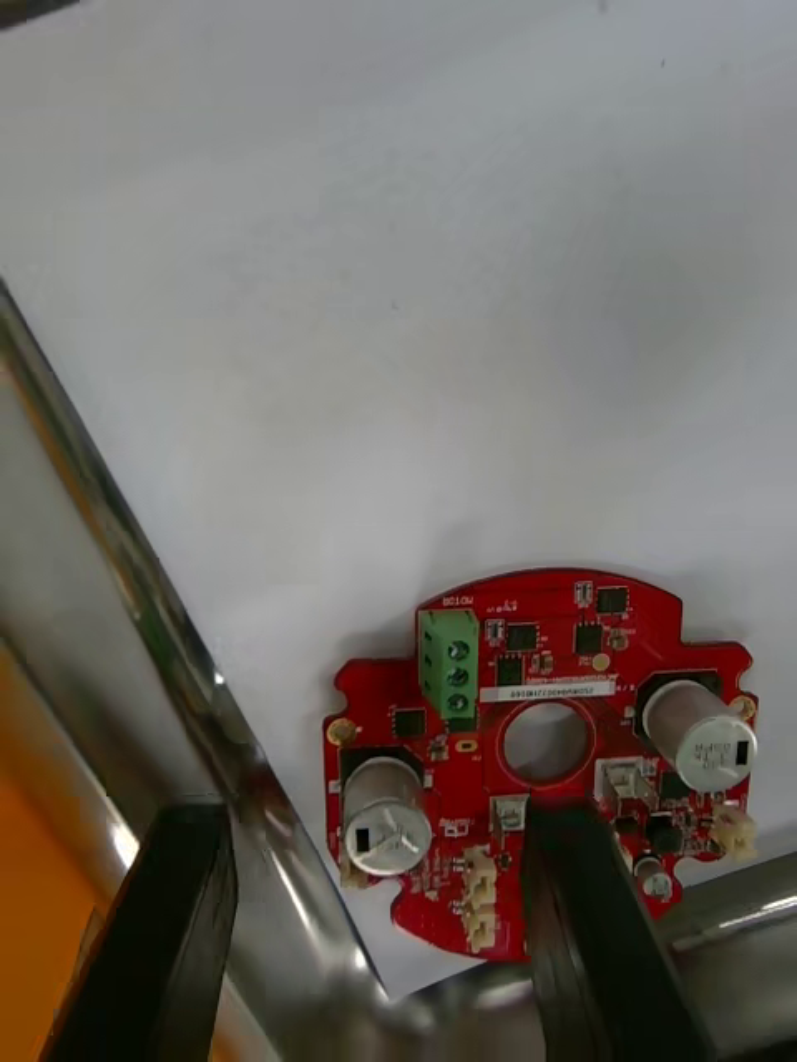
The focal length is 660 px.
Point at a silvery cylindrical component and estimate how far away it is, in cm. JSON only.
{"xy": [706, 742], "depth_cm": 11.8}
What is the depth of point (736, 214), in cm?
10.7
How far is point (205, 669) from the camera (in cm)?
12.9
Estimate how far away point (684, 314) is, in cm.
11.2
